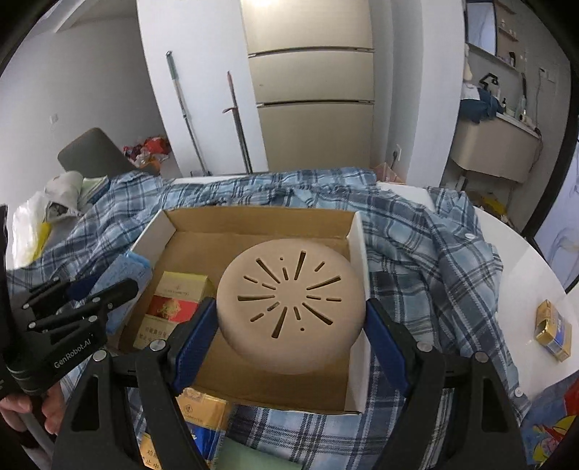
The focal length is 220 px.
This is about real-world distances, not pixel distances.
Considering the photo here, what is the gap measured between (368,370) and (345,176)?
286 mm

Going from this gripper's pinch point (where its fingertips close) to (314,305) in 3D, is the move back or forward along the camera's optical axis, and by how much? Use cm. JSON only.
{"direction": "back", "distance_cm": 2.7}

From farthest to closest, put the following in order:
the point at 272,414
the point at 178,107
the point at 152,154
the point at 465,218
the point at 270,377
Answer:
1. the point at 152,154
2. the point at 178,107
3. the point at 465,218
4. the point at 270,377
5. the point at 272,414

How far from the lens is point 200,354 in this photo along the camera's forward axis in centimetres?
8.2

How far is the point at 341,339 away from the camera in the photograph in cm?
8.9

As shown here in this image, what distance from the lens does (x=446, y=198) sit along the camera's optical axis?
26.9 centimetres

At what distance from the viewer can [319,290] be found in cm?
10.8

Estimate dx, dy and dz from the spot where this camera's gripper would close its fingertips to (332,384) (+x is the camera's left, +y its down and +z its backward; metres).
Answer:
(-0.033, 0.074, -0.014)

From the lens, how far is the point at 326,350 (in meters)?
0.086

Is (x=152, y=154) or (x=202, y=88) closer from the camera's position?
(x=202, y=88)

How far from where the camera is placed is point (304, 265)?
119 mm

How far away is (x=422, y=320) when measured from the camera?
16.1cm

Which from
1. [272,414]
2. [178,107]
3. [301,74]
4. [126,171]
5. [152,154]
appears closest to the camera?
[272,414]

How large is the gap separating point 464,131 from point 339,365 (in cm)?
133.6

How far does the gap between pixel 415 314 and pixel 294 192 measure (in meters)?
0.211

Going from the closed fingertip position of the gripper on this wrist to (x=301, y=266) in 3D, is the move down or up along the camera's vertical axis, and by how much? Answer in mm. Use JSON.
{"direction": "up", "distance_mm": 23}

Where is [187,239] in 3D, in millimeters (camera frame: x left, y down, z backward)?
(129, -3, -264)

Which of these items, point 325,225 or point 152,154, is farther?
point 152,154

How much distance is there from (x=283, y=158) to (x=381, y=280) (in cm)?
96.5

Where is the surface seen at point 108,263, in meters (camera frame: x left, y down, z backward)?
(0.268, 0.033, -0.249)

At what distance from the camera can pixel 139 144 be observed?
2.318 m

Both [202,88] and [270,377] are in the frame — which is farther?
[202,88]

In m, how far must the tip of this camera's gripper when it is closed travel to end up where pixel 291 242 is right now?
0.036

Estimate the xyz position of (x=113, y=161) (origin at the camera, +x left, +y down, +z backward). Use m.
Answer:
(0.813, -0.373, -0.746)

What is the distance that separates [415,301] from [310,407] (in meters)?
0.130

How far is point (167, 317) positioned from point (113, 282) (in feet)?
0.208

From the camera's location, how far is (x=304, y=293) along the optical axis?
10.8 cm
